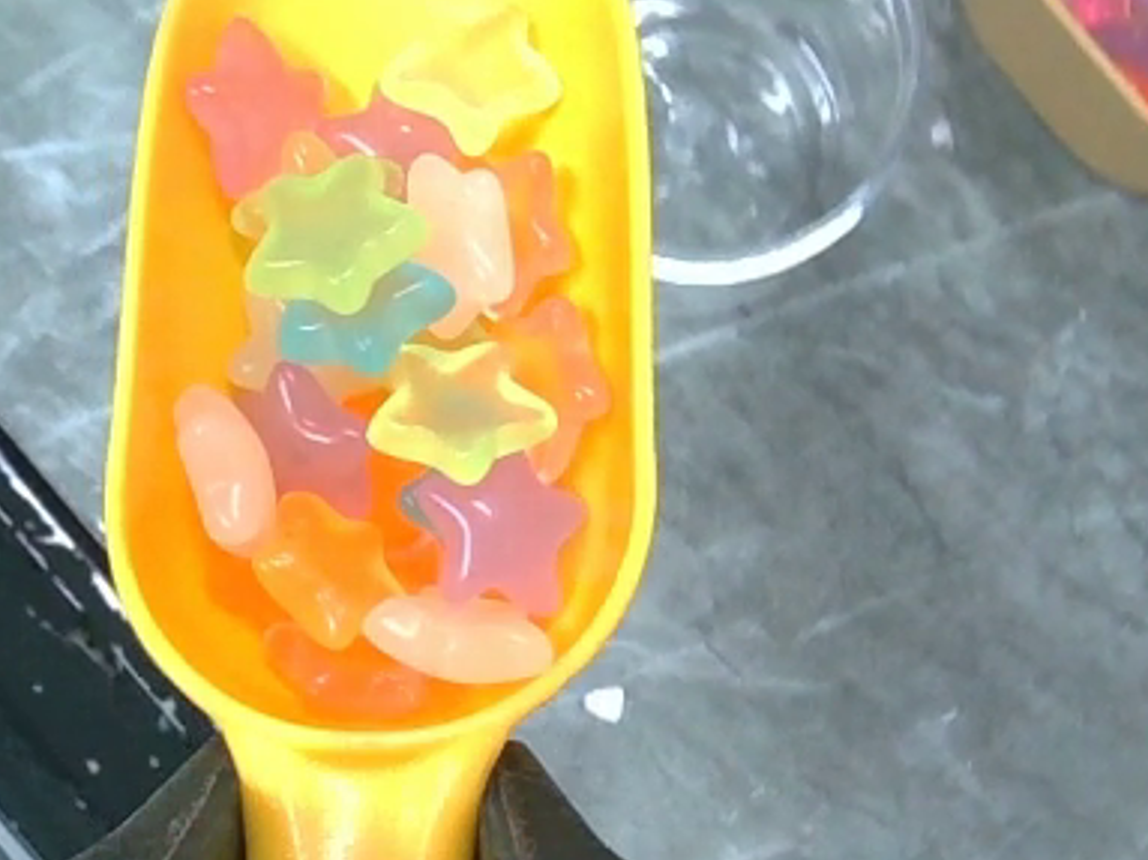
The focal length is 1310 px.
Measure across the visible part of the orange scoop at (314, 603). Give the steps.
Physical size ≈ 5.2 cm
Edge pixels: (124, 603), (627, 603)
Apparent size = 627 − 124 = 503 px
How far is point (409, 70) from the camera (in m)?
0.158
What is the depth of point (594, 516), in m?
0.144
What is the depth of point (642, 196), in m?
0.145
